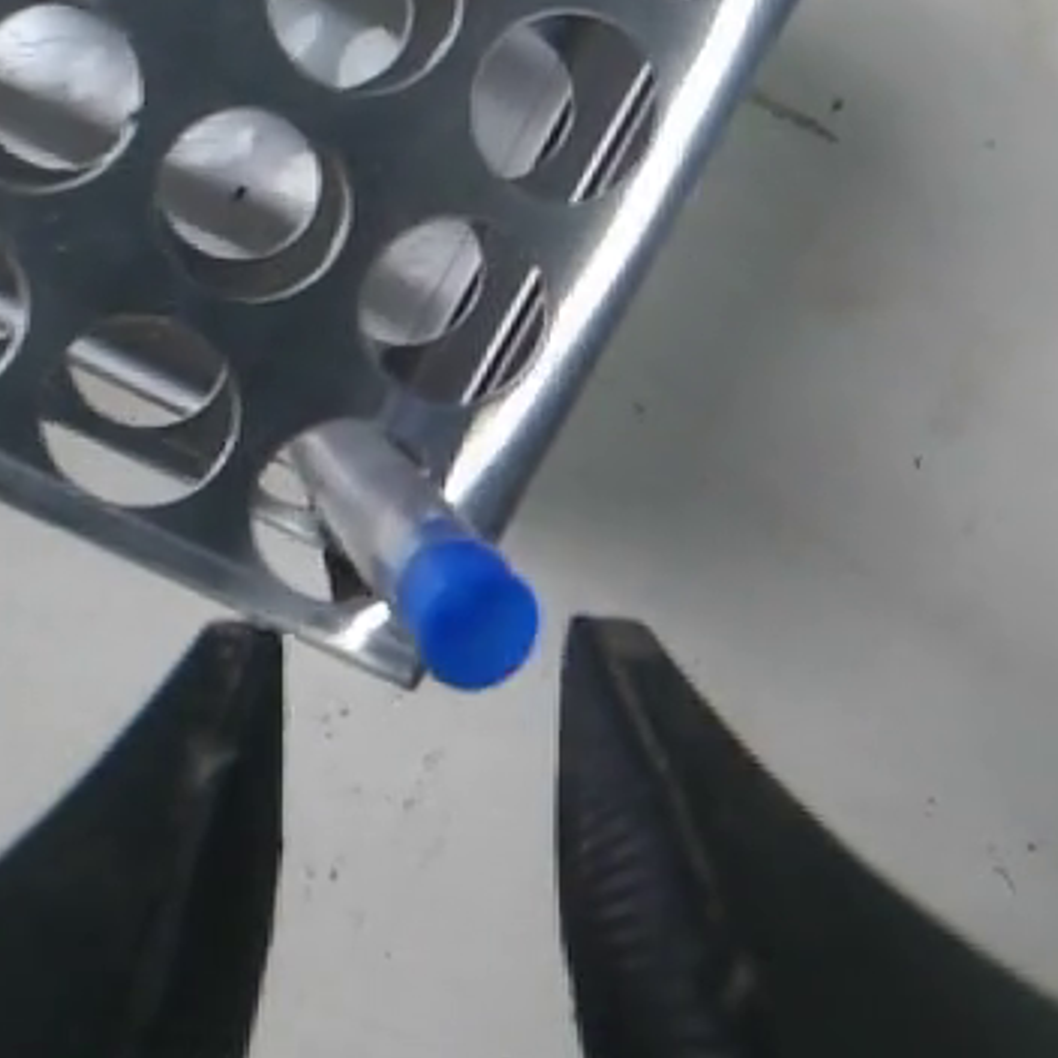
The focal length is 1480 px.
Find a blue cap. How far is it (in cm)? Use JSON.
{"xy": [470, 611], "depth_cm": 13.6}
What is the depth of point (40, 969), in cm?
6.9
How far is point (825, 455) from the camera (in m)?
0.268
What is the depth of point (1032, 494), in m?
0.275
